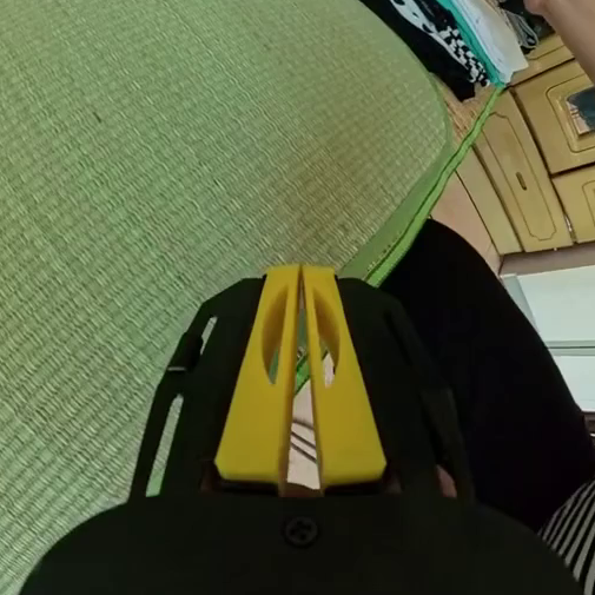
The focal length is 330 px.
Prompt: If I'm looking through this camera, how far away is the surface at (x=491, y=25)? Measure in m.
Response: about 0.307 metres

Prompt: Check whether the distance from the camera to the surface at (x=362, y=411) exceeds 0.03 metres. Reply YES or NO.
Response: YES

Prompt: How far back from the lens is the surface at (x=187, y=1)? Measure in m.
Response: about 0.193 metres

